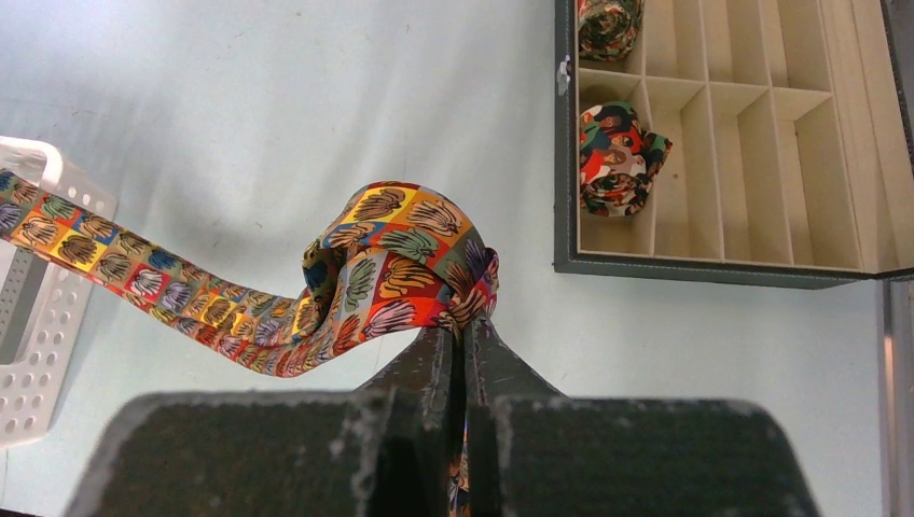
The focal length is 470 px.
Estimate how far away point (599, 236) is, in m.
0.405
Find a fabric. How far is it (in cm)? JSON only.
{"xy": [623, 151], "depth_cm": 35.2}
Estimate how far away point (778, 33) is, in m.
0.468
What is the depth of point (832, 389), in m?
0.392
